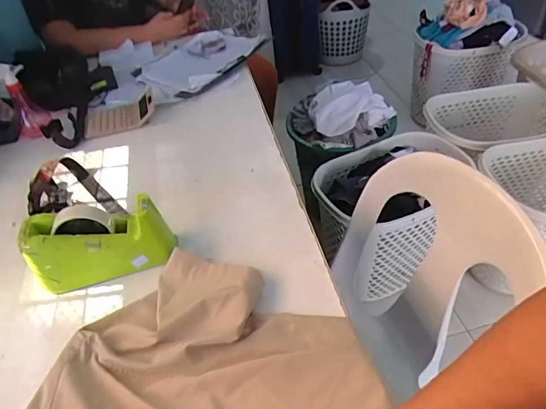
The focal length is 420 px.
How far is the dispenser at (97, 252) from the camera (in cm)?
62.8
